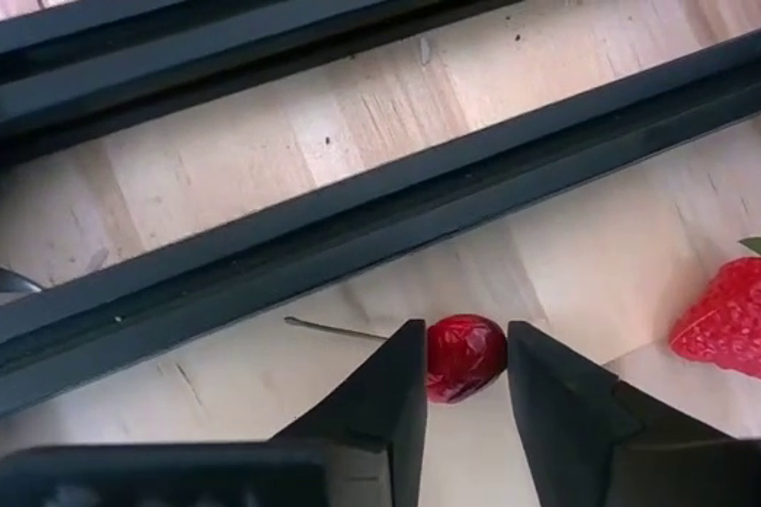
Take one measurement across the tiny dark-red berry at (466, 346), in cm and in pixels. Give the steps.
Physical size ≈ 1.9 cm
Opposite edges: (466, 314), (466, 395)
Apparent size = 395 − 314 = 81 px
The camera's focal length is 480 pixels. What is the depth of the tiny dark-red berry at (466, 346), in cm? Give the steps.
Distance from the camera = focal length × physical size / apparent size = 480 × 1.9 / 81 = 11.3 cm
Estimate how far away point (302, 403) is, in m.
0.118
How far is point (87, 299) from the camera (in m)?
0.094
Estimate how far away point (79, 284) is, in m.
0.094
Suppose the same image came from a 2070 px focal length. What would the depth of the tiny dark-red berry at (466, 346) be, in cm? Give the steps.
Distance from the camera = focal length × physical size / apparent size = 2070 × 1.9 / 81 = 48.6 cm
